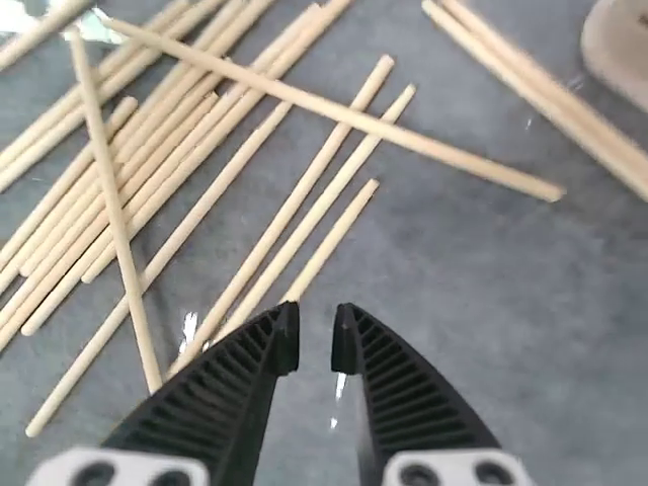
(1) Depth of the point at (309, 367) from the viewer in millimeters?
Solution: 197 millimetres
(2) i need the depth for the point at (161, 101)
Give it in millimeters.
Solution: 200 millimetres
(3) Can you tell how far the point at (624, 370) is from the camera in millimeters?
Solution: 177 millimetres
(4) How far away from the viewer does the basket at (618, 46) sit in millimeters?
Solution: 158 millimetres
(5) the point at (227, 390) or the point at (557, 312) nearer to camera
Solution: The point at (227, 390)
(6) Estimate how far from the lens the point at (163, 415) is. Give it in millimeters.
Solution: 88 millimetres
